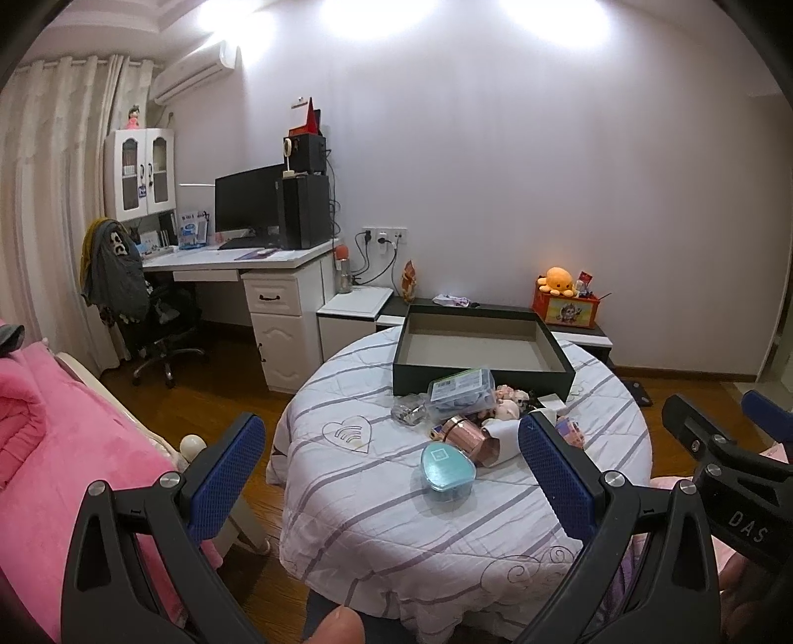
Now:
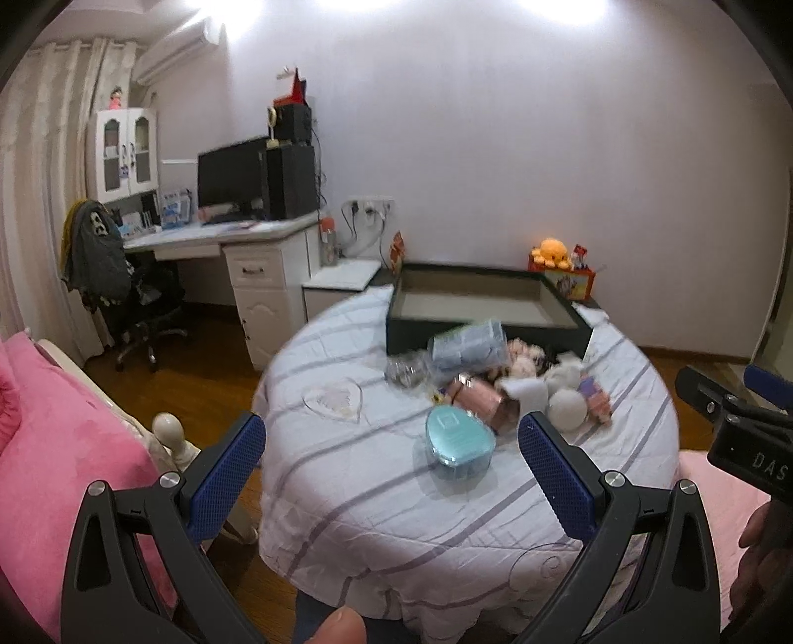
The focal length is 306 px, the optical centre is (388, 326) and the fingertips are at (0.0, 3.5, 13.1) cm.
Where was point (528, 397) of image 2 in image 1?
[507, 437]
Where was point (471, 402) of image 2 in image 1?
[459, 440]
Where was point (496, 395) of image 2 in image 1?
[481, 435]
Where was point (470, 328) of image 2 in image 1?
[464, 375]
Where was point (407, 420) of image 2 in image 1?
[408, 452]
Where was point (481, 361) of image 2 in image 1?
[471, 405]
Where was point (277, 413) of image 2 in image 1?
[300, 443]
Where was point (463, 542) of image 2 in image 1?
[446, 550]
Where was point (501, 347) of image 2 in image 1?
[489, 393]
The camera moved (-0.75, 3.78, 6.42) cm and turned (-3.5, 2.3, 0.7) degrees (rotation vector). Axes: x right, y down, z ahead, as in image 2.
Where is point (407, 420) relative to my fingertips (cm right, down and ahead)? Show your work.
Match in image 1: (408, 452)
Lens distortion: small
Corrected for the turn = (408, 452) rotated by (3.5, -2.3, -0.7) degrees = (397, 430)
Disparity in x = 397 - 407 = -10 px
Pixels from centre = 397 - 388 = 9 px
Depth = (focal length * move right - pixels from centre * move ahead) / disparity = (306 * (-0.75) - 9 * 6.42) / (-10) = (-229.5 - 57.78) / (-10) = -287.28 / (-10) = 28.7 cm
Right of the camera: about 1.9 cm
Down from the camera: about 9.2 cm
Offset = (right, down, depth) - fingertips = (1.9, 9.2, 28.7) - (0.0, 3.5, 13.1) = (1.9, 5.7, 15.6) cm
Would closing now pinch that exact spot? no
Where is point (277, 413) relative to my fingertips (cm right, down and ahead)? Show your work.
Match in image 1: (300, 443)
Lens distortion: small
Corrected for the turn = (300, 443) rotated by (3.5, -2.3, -0.7) degrees = (290, 424)
Disparity in x = 290 - 277 = 13 px
Pixels from centre = 290 - 388 = -98 px
Depth = (focal length * move right - pixels from centre * move ahead) / disparity = (306 * (-0.75) - (-98) * 6.42) / 13 = (-229.5 - (-629.16)) / 13 = 399.66 / 13 = 30.7 cm
Right of the camera: about -12.1 cm
Down from the camera: about 9.5 cm
Offset = (right, down, depth) - fingertips = (-12.1, 9.5, 30.7) - (0.0, 3.5, 13.1) = (-12.1, 6.0, 17.6) cm
Would closing now pinch that exact spot? no
